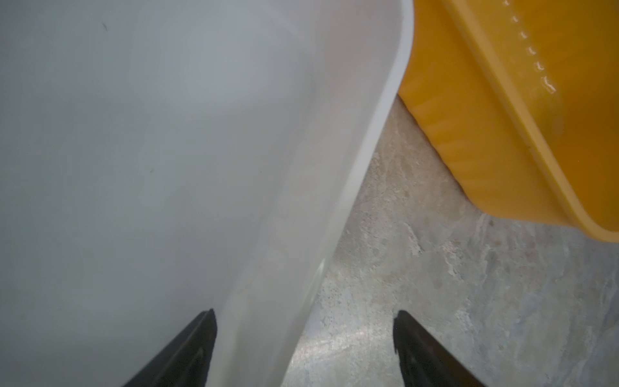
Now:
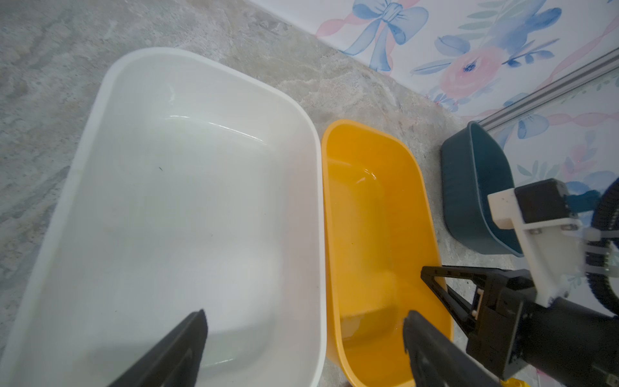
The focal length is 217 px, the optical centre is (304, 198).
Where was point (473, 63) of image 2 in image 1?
out of view
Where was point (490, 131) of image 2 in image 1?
out of view
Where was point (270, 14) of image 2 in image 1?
out of view
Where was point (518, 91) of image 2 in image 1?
out of view
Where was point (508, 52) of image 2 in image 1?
out of view
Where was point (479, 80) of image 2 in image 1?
out of view
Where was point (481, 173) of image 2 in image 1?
out of view
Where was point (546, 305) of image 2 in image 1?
moved
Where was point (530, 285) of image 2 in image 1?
moved
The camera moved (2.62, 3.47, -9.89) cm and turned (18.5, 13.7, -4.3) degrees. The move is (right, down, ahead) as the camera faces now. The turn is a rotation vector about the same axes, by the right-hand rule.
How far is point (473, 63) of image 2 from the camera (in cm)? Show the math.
In image 1: out of view, so can't triangulate
Depth ~ 47.7 cm
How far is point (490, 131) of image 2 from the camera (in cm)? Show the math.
In image 1: out of view, so can't triangulate
Depth ~ 66.8 cm
